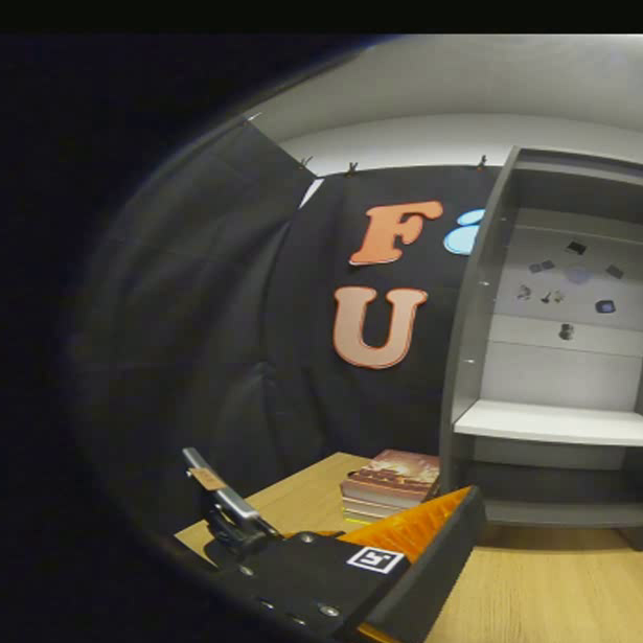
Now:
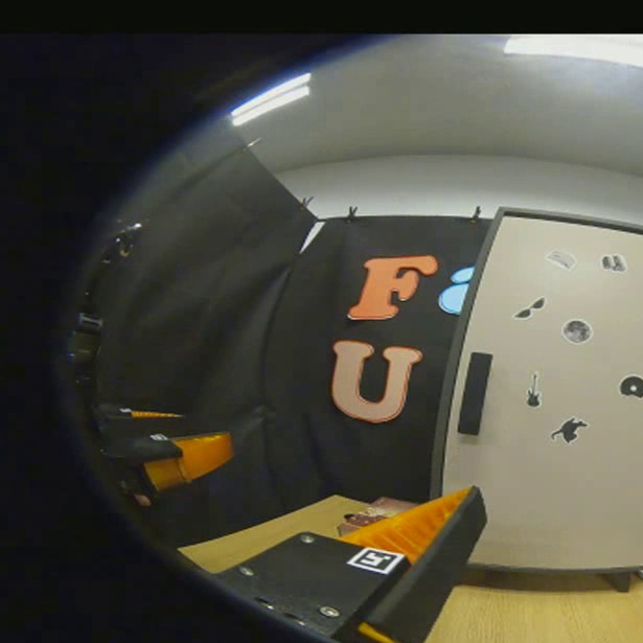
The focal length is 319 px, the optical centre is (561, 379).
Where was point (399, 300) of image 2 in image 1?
[403, 244]
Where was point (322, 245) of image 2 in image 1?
[322, 199]
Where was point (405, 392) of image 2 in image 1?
[410, 334]
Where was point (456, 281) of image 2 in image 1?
[462, 223]
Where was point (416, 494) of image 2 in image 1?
[423, 444]
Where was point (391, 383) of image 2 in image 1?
[395, 326]
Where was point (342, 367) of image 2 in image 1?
[344, 314]
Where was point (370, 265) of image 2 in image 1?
[372, 212]
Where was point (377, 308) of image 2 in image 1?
[380, 253]
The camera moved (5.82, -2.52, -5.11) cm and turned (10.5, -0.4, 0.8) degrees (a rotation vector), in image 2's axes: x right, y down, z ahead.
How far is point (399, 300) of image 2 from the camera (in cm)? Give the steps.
Match in image 1: (403, 244)
Lens distortion: too large to triangulate
Estimated depth ≈ 102.9 cm
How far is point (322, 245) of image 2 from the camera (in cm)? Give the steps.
Match in image 1: (322, 199)
Lens distortion: too large to triangulate
Estimated depth ≈ 87.2 cm
